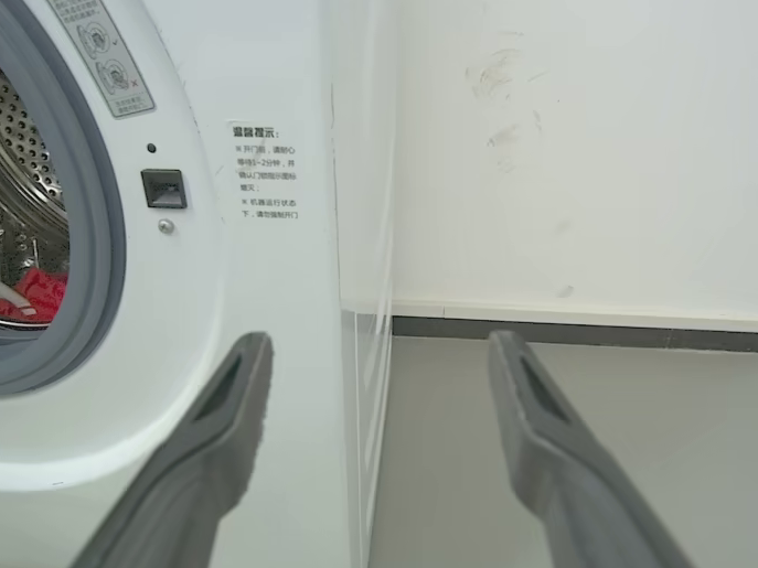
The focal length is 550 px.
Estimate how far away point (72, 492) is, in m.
0.434
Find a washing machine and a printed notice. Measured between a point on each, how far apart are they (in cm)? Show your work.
Washing machine: at (106, 56), depth ≈ 27.6 cm
Printed notice: at (268, 161), depth ≈ 27.5 cm
Offset in the image plane ≈ 10.0 cm
Depth offset = 27.6 − 27.5 = 0.1 cm
Distance = √(offset in the image plane² + depth offset²) = √(10.0² + 0.1²) = 10.0 cm
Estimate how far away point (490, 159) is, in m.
0.868
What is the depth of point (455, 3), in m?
0.762
